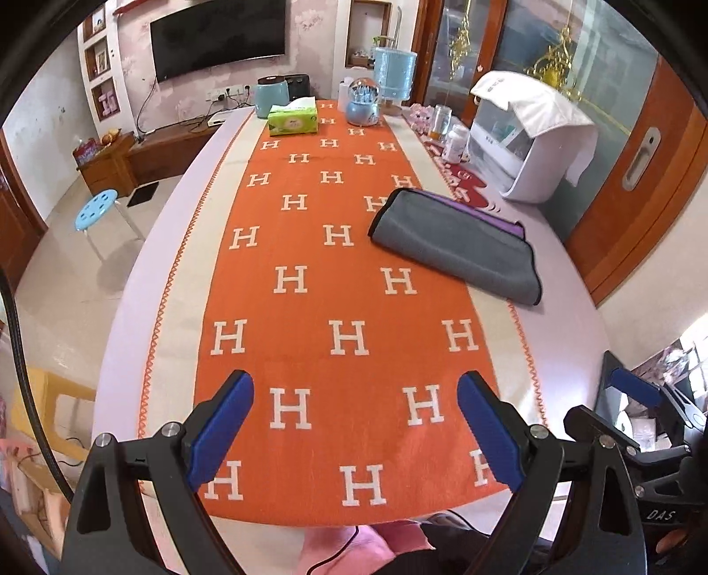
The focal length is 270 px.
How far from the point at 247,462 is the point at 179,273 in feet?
0.954

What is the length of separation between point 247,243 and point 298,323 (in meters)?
0.166

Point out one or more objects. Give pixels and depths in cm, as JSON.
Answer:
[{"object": "orange runner", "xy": [318, 283], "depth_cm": 36.7}, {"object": "towel", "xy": [455, 246], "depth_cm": 41.2}, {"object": "desk", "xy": [571, 327], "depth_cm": 36.4}, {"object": "green tissue box", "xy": [293, 118], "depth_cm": 58.8}]

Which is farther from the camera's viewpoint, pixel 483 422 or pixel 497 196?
pixel 497 196

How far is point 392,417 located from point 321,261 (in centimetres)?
23.3

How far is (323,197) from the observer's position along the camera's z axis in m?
0.474

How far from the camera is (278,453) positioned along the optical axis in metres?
0.245

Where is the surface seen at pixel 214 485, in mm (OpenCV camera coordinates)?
(-148, 200, 213)

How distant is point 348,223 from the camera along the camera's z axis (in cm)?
43.8

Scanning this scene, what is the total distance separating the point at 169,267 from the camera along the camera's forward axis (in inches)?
14.27

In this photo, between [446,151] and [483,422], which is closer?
[483,422]

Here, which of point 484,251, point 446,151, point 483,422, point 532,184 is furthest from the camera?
point 446,151

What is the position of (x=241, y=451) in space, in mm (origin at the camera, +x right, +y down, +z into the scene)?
(-118, 162, 241)

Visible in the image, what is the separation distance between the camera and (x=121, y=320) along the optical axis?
30.3 cm

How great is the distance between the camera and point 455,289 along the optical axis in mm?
382

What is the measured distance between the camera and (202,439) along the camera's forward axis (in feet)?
0.219

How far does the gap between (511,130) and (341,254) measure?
1.609ft

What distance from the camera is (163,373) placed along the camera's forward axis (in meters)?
0.274
